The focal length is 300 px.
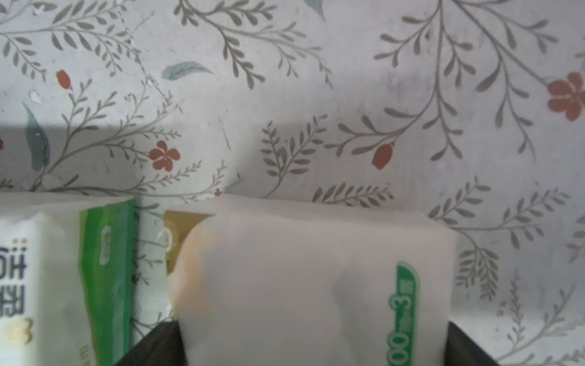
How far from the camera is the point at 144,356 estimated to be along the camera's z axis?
79mm

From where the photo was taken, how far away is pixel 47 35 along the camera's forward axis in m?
0.152

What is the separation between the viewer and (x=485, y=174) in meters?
0.126

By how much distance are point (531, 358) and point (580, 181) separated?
0.075 meters

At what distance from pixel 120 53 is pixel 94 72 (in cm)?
1.7

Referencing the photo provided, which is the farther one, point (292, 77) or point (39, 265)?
point (292, 77)

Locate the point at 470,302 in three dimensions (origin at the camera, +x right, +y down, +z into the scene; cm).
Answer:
(7.9, 4.9, 13.1)

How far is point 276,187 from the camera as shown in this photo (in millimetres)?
140

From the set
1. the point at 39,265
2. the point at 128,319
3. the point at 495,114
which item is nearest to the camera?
the point at 39,265

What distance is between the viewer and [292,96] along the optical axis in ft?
0.447

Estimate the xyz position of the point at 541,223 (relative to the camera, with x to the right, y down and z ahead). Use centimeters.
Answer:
(10.7, 1.6, 12.5)

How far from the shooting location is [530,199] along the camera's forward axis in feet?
0.408

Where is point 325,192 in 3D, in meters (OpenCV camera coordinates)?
(0.015, 0.004, 0.137)

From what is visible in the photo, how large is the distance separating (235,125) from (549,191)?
0.140m

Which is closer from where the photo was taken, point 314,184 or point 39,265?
point 39,265

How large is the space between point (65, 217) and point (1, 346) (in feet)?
0.129

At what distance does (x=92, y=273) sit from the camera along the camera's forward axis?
123 mm

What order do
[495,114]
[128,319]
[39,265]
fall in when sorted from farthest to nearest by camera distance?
1. [128,319]
2. [495,114]
3. [39,265]

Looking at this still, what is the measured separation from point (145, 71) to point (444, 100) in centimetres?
14.0

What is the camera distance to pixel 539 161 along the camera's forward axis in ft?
0.403

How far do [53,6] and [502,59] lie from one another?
21.3 centimetres

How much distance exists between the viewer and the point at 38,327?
102 millimetres

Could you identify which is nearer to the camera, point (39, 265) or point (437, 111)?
point (39, 265)
